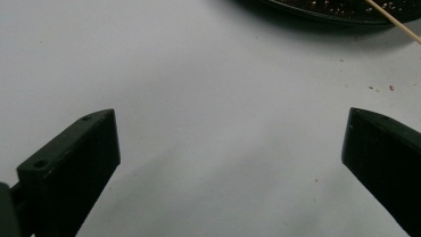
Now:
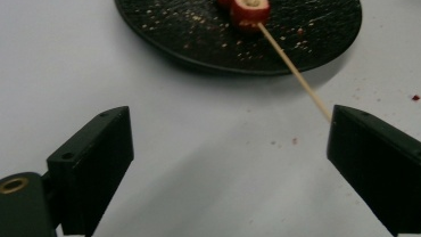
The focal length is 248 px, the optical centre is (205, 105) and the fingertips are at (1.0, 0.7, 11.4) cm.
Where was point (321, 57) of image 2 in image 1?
[414, 13]
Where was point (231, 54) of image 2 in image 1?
[322, 8]
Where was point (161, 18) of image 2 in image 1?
out of view
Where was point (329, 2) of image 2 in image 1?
out of view
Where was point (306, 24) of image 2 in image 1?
out of view
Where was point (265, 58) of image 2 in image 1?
[357, 13]
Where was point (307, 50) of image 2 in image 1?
[397, 9]
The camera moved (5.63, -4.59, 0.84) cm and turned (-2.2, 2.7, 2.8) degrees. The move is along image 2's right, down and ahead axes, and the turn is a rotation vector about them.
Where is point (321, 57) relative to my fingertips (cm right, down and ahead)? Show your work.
Match in image 1: (414, 13)
Lens distortion: small
Corrected for the turn = (414, 13) rotated by (2.2, -2.7, -2.8) degrees = (393, -4)
Disparity in x = 393 − 321 = 72 px
Pixels from centre = 393 − 205 = 188 px
Depth = (focal length × move right − pixels from centre × move ahead) ÷ disparity = (248 × 5.63 − 188 × 0.84) ÷ 72 = (1396.24 − 157.92) ÷ 72 = 1238.32 ÷ 72 = 17.2 cm
Right of the camera = (x − centre x) × depth ÷ focal length = (321 − 205) × 17.2 ÷ 248 = 8.0 cm
Down from the camera = (y − centre y) × depth ÷ focal length = (57 − 105) × 17.2 ÷ 248 = -3.3 cm
From the fingertips = (right, down, depth) − fingertips = (8.0, -3.3, 17.2) − (1.0, 0.7, 11.4) = (7.0, -4.0, 5.8) cm
Between the fingers? no
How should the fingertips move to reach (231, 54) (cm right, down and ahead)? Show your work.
Match in image 1: (322, 8)
Lens distortion: small
Corrected for the turn = (322, 8) rotated by (2.2, -2.7, -2.8) degrees = (305, -6)
Disparity in x = 305 − 231 = 74 px
Pixels from centre = 305 − 205 = 100 px
Depth = (focal length × move right − pixels from centre × move ahead) ÷ disparity = (248 × 5.63 − 100 × 0.84) ÷ 74 = (1396.24 − 84) ÷ 74 = 1312.24 ÷ 74 = 17.7 cm
Right of the camera = (x − centre x) × depth ÷ focal length = (231 − 205) × 17.7 ÷ 248 = 1.9 cm
Down from the camera = (y − centre y) × depth ÷ focal length = (54 − 105) × 17.7 ÷ 248 = -3.6 cm
From the fingertips = (right, down, depth) − fingertips = (1.9, -3.6, 17.7) − (1.0, 0.7, 11.4) = (0.9, -4.3, 6.3) cm
Between the fingers? no
